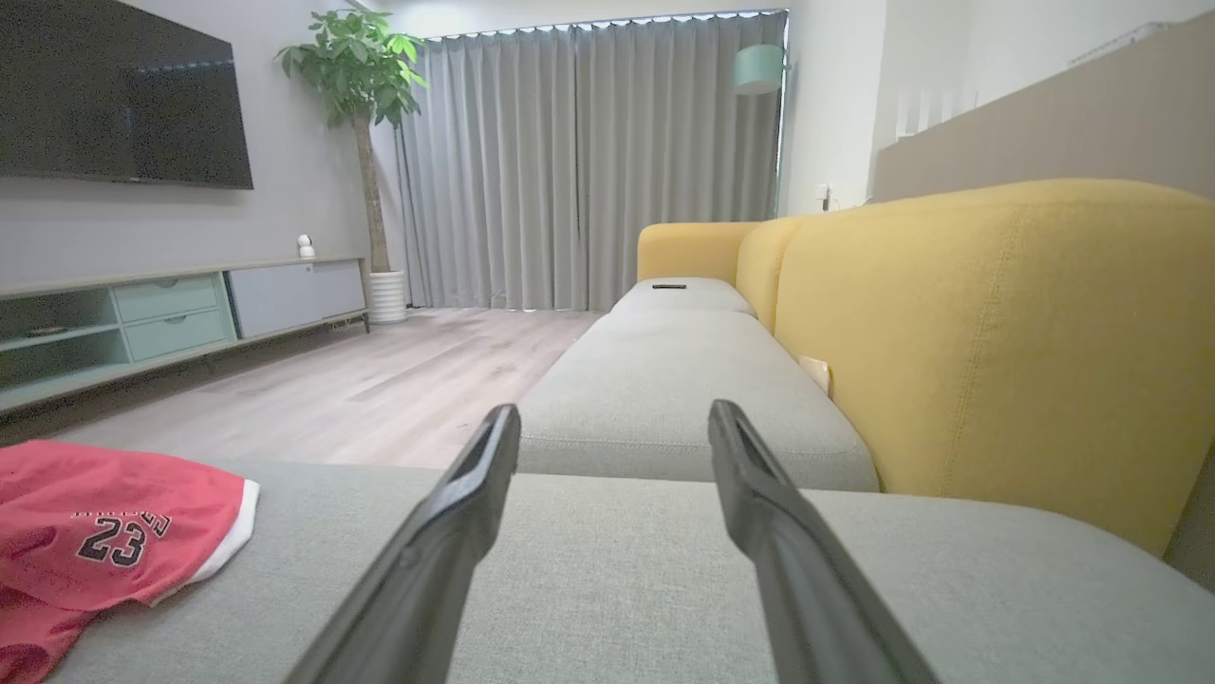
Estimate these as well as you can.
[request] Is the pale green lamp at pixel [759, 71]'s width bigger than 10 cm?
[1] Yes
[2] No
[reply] 1
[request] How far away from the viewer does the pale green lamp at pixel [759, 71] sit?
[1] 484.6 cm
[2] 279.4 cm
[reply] 2
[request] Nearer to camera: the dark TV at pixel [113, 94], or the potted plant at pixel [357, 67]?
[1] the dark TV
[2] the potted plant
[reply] 1
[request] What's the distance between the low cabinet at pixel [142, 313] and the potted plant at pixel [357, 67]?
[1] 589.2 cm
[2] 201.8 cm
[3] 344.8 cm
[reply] 2
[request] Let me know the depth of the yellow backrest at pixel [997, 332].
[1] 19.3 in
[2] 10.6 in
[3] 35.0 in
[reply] 1
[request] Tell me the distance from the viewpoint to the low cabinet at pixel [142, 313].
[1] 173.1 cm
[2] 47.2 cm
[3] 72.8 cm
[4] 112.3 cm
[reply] 1
